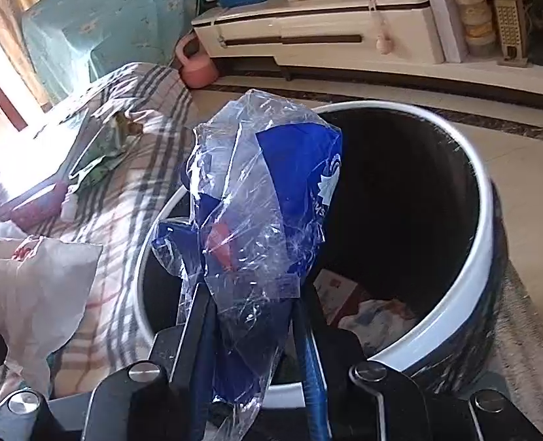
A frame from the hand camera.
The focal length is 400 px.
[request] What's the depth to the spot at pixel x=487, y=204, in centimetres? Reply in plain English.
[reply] The spot at pixel x=487, y=204 appears at a camera distance of 15.7 centimetres.
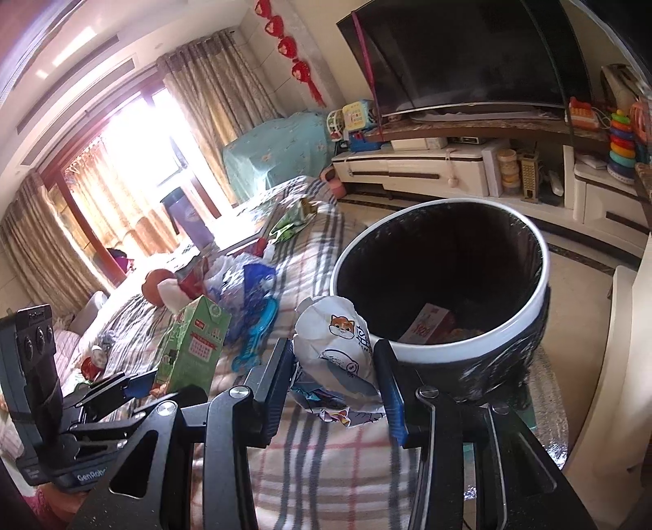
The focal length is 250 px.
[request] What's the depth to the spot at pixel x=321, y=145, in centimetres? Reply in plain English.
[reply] The spot at pixel x=321, y=145 appears at a camera distance of 168.7 centimetres.
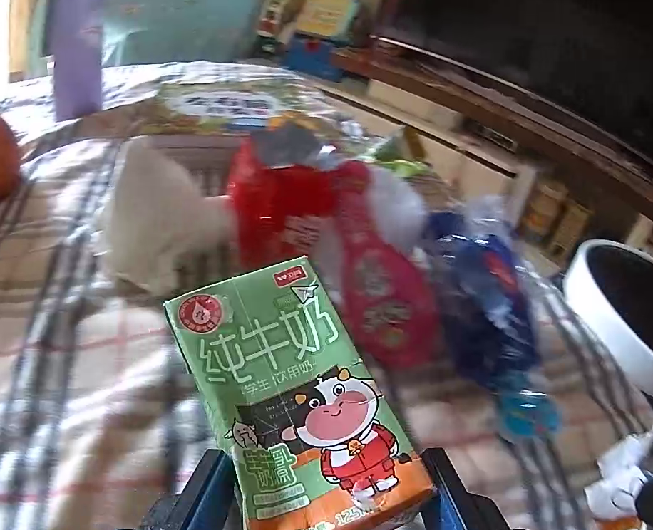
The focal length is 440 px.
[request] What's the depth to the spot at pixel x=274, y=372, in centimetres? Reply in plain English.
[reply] The spot at pixel x=274, y=372 appears at a camera distance of 11.4 centimetres.
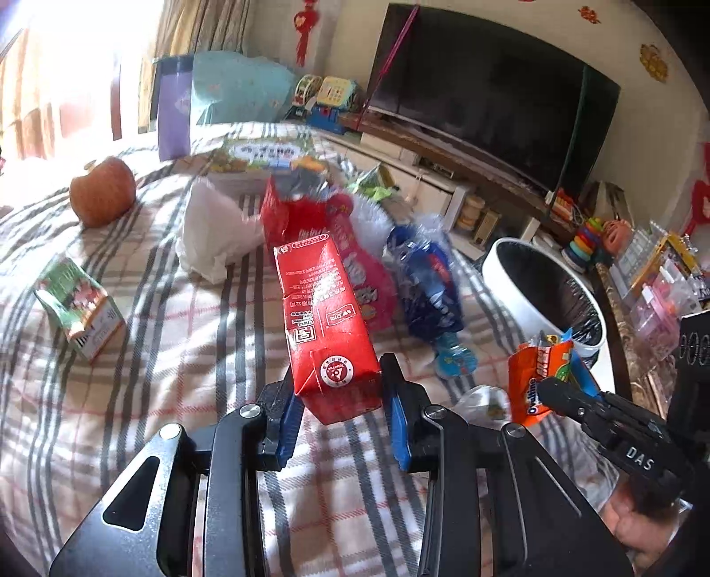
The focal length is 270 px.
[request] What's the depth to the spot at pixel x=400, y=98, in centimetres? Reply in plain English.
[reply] The spot at pixel x=400, y=98 appears at a camera distance of 117.2 centimetres.
